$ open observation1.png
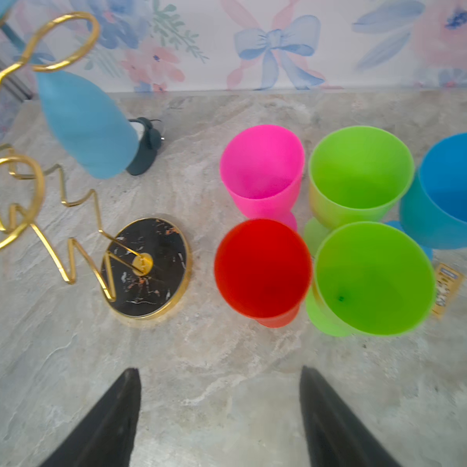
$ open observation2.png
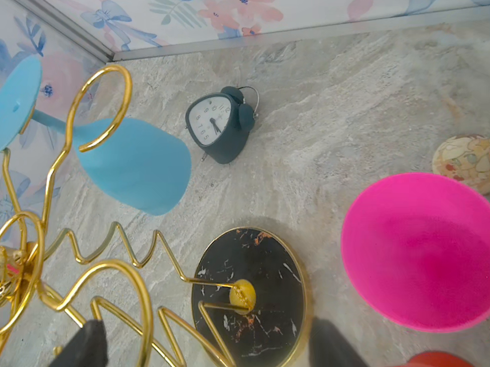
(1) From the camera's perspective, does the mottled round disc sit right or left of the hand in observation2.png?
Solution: right
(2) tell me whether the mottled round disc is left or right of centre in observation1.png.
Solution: left
